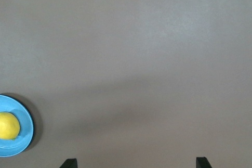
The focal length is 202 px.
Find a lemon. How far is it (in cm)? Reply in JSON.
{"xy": [5, 125], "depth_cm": 56.2}
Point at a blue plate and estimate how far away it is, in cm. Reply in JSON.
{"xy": [25, 135], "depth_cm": 61.3}
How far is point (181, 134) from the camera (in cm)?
63.3
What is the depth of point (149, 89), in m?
0.606
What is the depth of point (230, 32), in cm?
57.7
